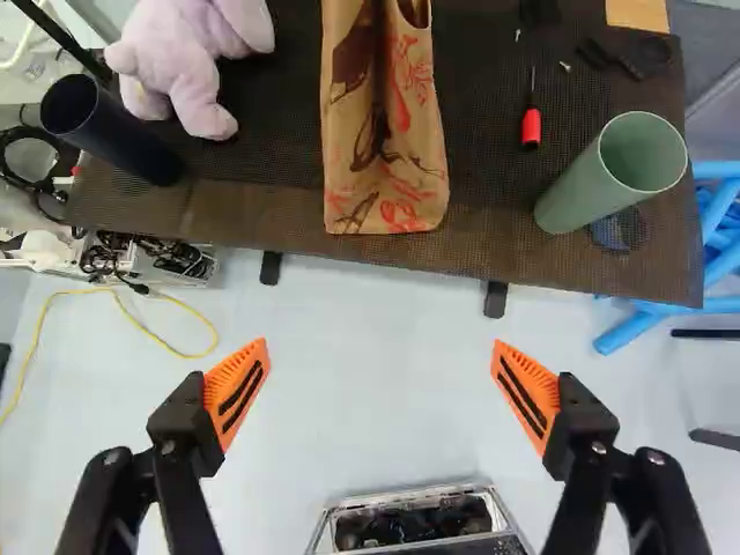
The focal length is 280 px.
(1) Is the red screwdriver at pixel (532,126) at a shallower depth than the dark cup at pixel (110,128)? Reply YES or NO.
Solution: NO
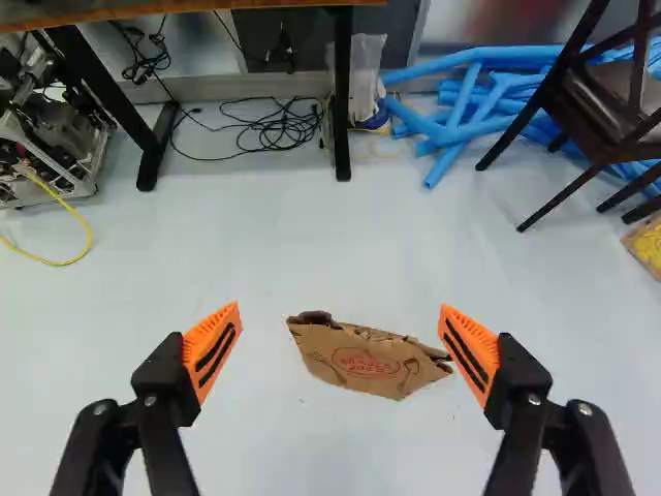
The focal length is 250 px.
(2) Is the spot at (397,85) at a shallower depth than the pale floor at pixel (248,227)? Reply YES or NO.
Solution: NO
